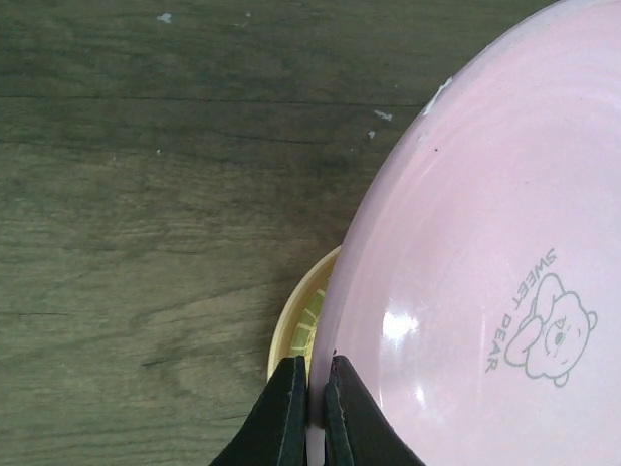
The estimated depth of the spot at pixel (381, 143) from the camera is three hundred thirteen millimetres.
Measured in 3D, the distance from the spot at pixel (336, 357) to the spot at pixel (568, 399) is one hundred ten millimetres.
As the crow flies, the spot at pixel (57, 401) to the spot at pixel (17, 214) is one hundred twenty-five millimetres.
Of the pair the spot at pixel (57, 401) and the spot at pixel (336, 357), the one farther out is the spot at pixel (57, 401).
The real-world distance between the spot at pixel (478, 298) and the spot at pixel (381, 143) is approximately two hundred fifteen millimetres.
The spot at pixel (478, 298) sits one hundred nineteen millimetres from the camera.
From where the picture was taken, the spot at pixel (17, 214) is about two hundred sixty-one millimetres away.
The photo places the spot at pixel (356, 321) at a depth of one hundred one millimetres.
